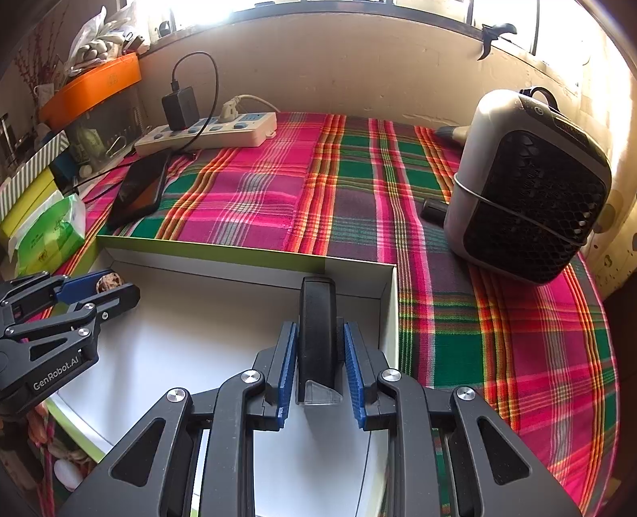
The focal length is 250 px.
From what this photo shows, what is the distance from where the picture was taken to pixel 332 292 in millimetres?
125

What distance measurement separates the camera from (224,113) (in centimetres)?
29.8

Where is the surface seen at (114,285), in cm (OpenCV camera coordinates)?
(-14.8, 1.8, 13.3)

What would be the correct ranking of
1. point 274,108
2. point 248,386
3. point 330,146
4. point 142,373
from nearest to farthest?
point 248,386 < point 142,373 < point 330,146 < point 274,108

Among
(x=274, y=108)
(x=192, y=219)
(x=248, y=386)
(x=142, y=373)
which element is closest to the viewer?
(x=248, y=386)

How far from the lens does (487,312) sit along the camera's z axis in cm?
14.3

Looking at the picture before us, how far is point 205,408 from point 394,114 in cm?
47.0

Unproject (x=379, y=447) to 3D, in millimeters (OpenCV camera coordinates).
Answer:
(27, 83, 83)

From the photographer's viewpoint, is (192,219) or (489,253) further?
(192,219)

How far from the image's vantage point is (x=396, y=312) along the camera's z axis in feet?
0.36

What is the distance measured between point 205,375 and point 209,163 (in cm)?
24.8

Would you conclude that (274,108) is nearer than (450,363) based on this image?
No

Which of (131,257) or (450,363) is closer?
(450,363)

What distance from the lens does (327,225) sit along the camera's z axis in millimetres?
196

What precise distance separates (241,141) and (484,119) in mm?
280

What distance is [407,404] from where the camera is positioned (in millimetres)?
59

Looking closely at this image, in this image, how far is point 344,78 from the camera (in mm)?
342

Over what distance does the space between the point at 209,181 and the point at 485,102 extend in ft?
0.86

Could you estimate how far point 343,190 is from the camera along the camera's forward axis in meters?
0.23

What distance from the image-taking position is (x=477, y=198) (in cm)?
12.7

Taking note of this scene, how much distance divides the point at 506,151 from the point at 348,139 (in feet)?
0.77

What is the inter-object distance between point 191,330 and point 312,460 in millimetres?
106

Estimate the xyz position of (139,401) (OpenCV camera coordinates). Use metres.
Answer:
(-0.113, 0.089, 0.105)
